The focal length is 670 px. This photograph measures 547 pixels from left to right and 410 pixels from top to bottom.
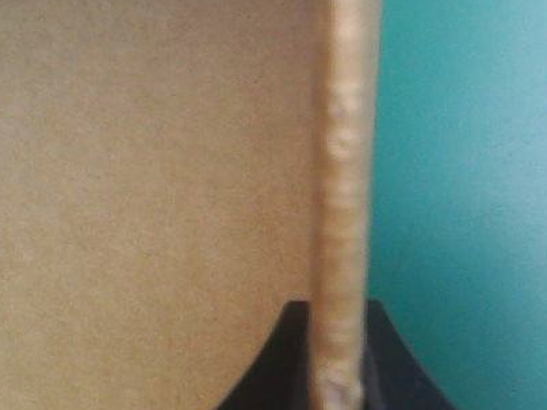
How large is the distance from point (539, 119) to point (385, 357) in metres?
0.239

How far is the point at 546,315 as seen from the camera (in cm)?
28.1

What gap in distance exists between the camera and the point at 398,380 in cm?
9.0

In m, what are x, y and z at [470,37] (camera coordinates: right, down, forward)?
(0.099, -0.084, 0.326)

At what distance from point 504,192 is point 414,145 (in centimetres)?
4.9

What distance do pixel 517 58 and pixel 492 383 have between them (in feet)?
0.498

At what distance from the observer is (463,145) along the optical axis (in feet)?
1.029

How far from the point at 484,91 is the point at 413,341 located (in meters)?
0.124

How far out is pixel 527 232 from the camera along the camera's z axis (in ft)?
0.959

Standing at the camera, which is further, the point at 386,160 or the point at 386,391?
the point at 386,160

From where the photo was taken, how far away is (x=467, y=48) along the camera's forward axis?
1.066ft

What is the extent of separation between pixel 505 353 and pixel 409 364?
210 mm

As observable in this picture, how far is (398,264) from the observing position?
31.3cm

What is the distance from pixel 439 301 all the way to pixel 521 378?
47 millimetres

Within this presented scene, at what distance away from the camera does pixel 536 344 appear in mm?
280

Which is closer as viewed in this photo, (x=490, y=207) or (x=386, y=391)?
(x=386, y=391)

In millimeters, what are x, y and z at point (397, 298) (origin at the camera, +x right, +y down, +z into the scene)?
(57, 43, 309)

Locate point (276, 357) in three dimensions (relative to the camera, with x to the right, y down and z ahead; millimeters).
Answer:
(1, 22, 97)

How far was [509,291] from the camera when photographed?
0.949ft

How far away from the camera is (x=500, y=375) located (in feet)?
0.929
